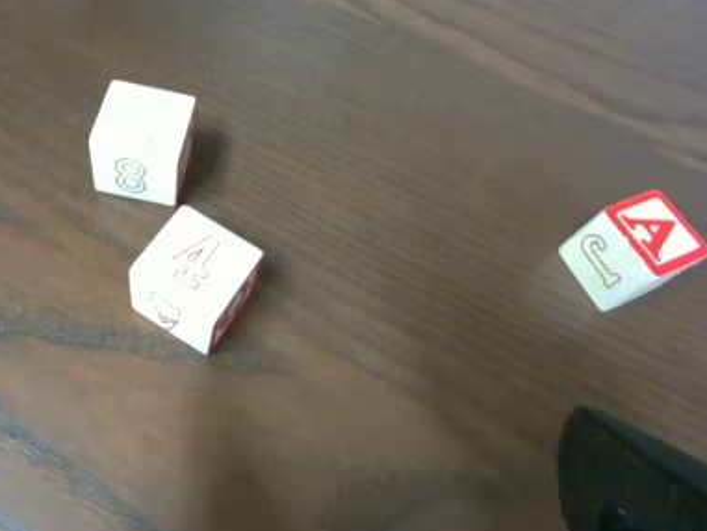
nearer item, the point at [145, 34] vs the point at [140, 405] ... The point at [140, 405]
